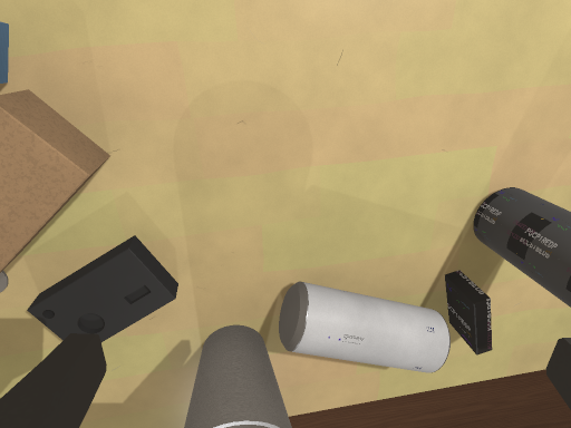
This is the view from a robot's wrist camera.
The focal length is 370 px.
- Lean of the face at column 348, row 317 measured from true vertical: 41 degrees
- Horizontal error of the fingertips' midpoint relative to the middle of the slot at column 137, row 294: 14 cm
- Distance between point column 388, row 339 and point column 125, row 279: 20 cm
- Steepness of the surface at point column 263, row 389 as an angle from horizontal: 83 degrees
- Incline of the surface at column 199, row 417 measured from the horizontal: 83 degrees
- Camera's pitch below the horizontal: 65 degrees
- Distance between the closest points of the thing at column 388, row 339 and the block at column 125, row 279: 9 cm
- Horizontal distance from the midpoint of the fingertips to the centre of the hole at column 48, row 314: 19 cm
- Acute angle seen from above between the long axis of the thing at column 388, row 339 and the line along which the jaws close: 18 degrees
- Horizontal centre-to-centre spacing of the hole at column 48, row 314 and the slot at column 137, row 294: 6 cm
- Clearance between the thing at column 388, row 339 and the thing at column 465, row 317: 2 cm
